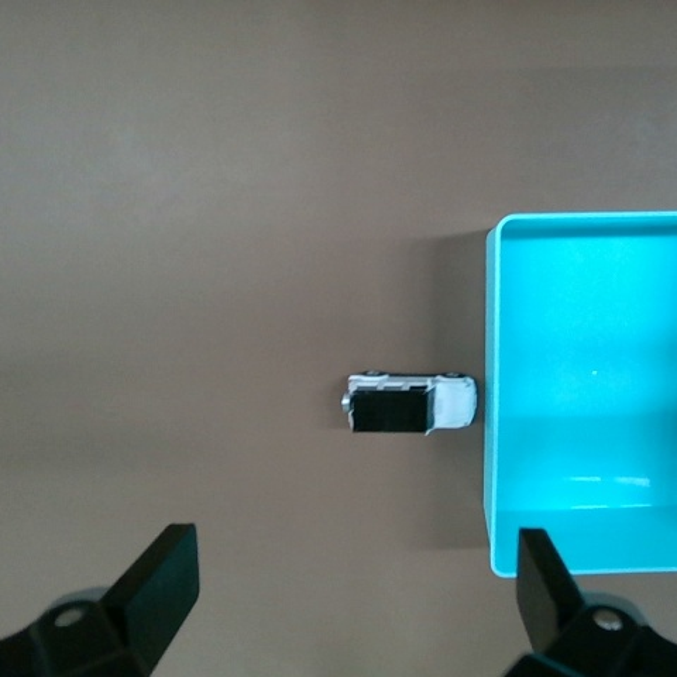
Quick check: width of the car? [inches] I'd say 2.0 inches.
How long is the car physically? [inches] 4.7 inches end to end.
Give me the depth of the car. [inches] Estimated at 18.2 inches.
